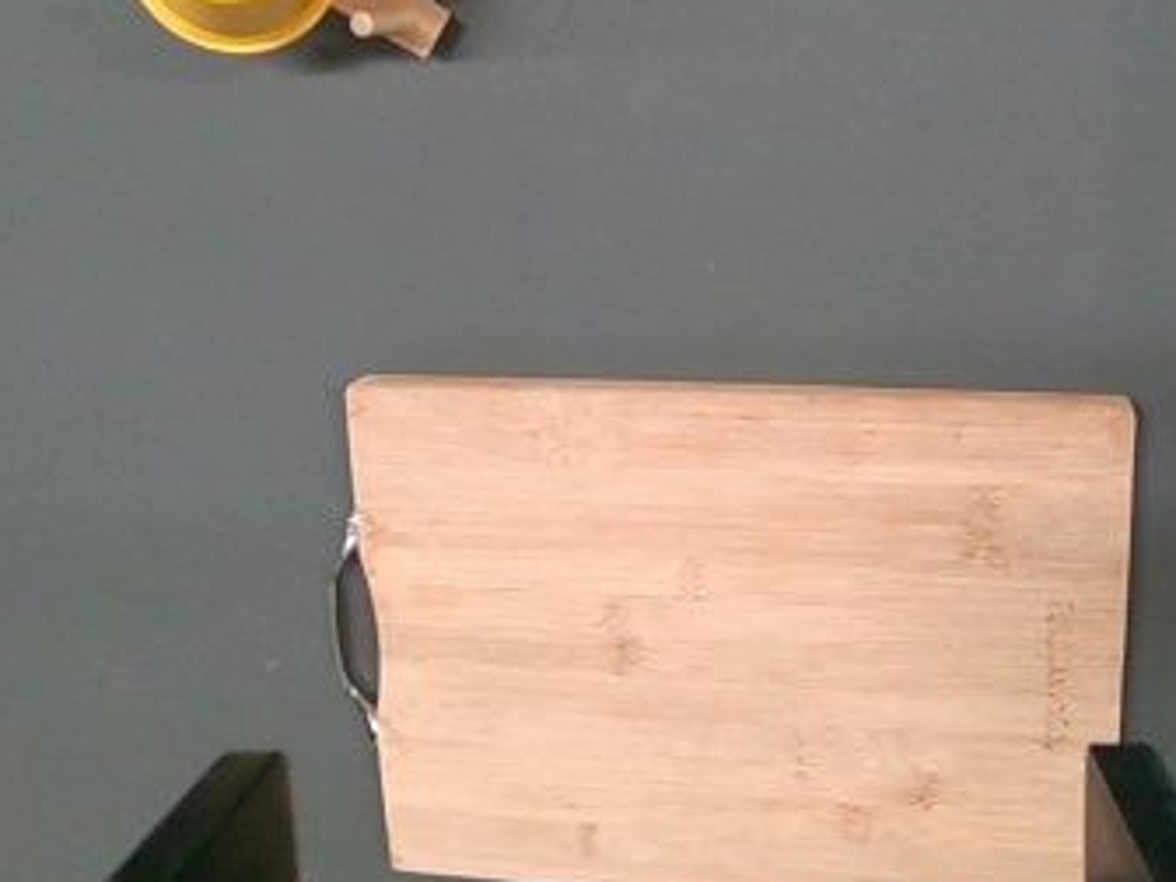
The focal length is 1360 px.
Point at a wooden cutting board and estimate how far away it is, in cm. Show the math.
Position in the image: (726, 642)
Edges: (379, 640), (1121, 661)
Apparent size = sqrt((1121 - 379)**2 + (661 - 640)**2) = 742 px
Actual size ~ 32.4 cm
Depth = focal length * actual size / apparent size = 1360 * 32.4 / 742 = 59.4 cm
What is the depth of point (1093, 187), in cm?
53.1
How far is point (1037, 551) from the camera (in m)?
0.551
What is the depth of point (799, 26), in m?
0.533
